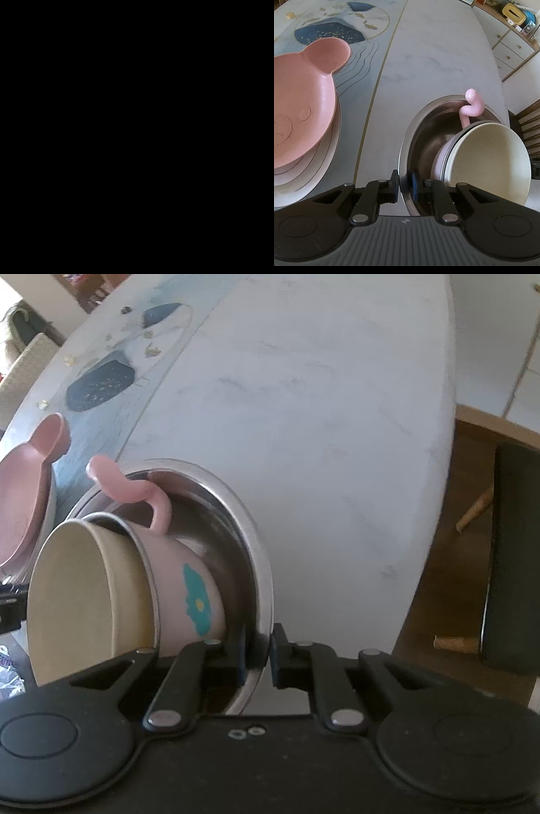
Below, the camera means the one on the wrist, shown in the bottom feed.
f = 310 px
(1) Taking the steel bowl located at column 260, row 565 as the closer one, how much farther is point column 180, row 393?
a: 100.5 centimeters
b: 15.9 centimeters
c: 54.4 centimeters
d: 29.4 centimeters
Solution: b: 15.9 centimeters
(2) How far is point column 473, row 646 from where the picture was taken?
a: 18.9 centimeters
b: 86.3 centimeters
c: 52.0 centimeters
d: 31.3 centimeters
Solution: c: 52.0 centimeters
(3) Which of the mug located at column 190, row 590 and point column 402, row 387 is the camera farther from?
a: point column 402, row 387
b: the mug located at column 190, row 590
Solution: a: point column 402, row 387
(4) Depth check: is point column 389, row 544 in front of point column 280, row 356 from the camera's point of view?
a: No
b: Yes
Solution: b: Yes
